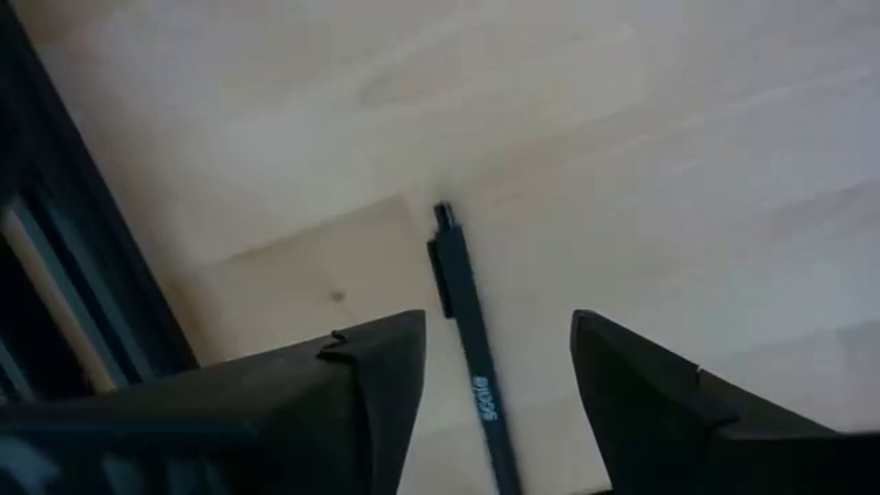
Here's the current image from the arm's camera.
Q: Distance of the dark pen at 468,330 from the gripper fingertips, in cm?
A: Approximately 5 centimeters
